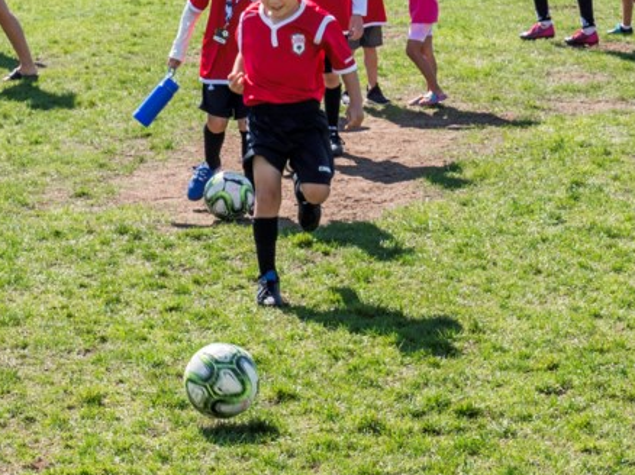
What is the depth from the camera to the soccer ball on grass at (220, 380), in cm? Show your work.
Opposite edges: (220, 342), (220, 418)
Physical span parallel to the image plane ≈ 30.4 cm
Apparent span = 418 - 342 = 76 px
Focal length ≈ 1380 px
Depth = focal length * physical span / apparent span = 1380 * 30.4 / 76 = 552.0 cm
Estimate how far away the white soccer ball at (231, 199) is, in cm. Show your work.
Opposite edges: (202, 196), (254, 196)
Physical span parallel to the image plane ≈ 31.0 cm
Apparent span = 254 - 202 = 52 px
Depth = focal length * physical span / apparent span = 1380 * 31.0 / 52 = 822.7 cm
